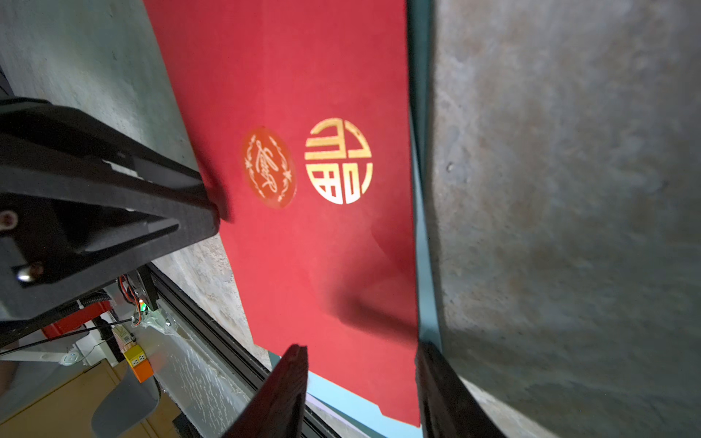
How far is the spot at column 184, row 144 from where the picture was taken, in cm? Roughly 14.4 centimetres from the viewpoint.
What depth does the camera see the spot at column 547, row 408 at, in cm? Roughly 8.1 centimetres.
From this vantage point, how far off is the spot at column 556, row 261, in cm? Somewhere near 6.4 centimetres.
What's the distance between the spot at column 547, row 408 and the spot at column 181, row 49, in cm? Around 18.7 centimetres.
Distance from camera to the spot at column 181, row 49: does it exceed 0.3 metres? No.
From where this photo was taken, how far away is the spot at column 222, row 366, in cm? 25.4 centimetres.
